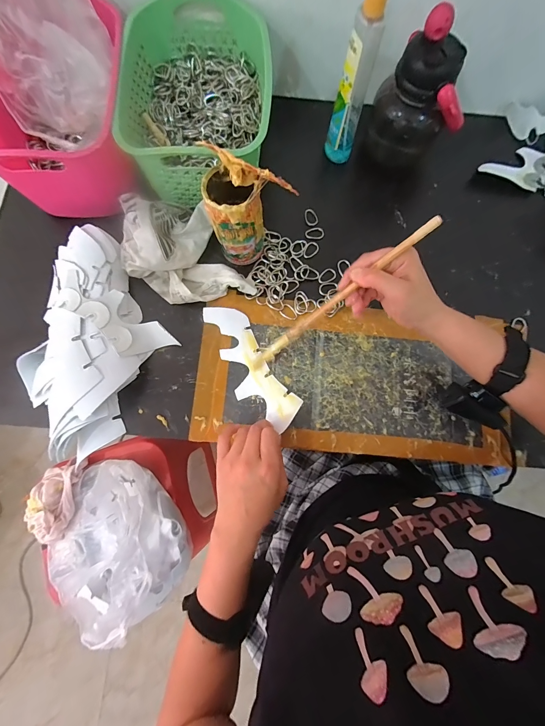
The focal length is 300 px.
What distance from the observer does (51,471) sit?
2.044 ft

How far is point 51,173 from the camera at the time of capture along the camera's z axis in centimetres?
42.5

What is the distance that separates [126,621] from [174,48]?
85.0 centimetres

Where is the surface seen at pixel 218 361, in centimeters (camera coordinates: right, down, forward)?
(-7.7, -0.2, 42.7)

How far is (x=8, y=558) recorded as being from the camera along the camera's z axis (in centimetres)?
104.2

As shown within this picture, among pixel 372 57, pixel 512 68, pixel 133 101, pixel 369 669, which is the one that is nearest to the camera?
pixel 369 669

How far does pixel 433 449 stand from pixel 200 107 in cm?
61.0

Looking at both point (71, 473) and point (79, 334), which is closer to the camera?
point (79, 334)

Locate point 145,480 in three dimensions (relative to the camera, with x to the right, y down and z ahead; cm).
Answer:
(-24.1, 22.4, 57.6)

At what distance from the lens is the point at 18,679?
0.98 m

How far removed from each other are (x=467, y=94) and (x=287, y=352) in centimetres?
56.4

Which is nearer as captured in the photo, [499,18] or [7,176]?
[7,176]

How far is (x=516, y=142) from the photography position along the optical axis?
0.53 m

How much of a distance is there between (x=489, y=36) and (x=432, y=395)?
572mm

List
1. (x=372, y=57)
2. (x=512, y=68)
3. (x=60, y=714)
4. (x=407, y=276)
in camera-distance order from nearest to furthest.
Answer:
1. (x=407, y=276)
2. (x=372, y=57)
3. (x=512, y=68)
4. (x=60, y=714)

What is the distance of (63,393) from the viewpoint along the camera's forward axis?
372 mm

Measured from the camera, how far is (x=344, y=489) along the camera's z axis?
0.46m

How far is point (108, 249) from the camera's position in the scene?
1.388 ft

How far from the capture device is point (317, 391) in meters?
0.42

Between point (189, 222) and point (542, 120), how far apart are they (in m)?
0.62

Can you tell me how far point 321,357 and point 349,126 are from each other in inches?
14.24

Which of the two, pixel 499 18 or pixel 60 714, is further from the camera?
pixel 60 714

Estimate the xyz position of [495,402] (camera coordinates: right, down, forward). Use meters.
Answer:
(0.259, 0.046, 0.350)
